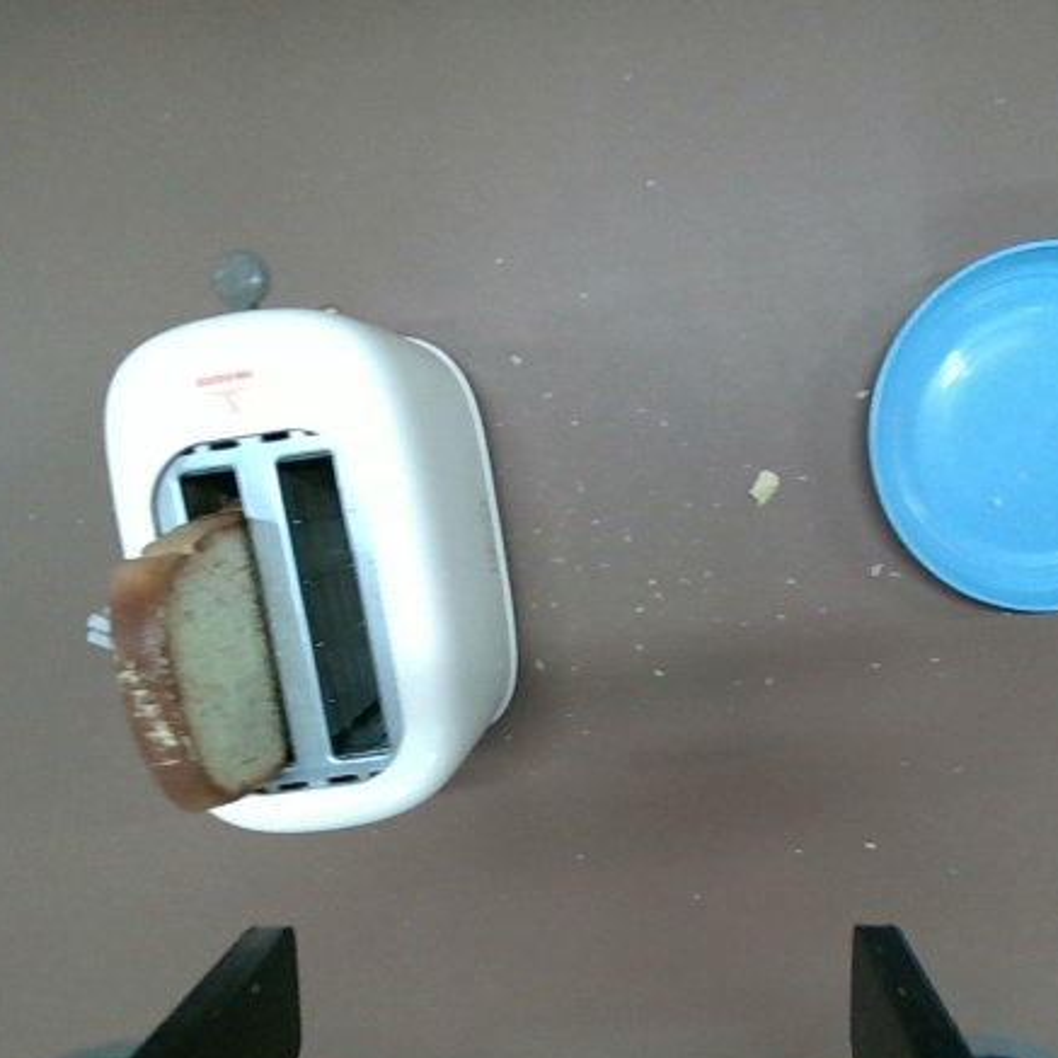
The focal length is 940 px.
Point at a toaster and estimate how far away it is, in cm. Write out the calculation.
Position in the image: (325, 422)
Edge pixels: (267, 311), (369, 821)
Apparent size = sqrt((369 - 267)**2 + (821 - 311)**2) = 520 px
Physical size ~ 21.6 cm
Depth = focal length * physical size / apparent size = 940 * 21.6 / 520 = 39.0 cm
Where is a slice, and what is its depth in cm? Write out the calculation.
Position in the image: (190, 642)
Edge pixels: (168, 533), (221, 804)
Apparent size = sqrt((221 - 168)**2 + (804 - 533)**2) = 276 px
Physical size ~ 10.3 cm
Depth = focal length * physical size / apparent size = 940 * 10.3 / 276 = 35.1 cm
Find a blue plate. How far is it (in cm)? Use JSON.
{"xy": [1051, 429], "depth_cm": 52.2}
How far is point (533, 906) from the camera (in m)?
0.578
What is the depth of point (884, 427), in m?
0.513
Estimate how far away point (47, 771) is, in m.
0.571
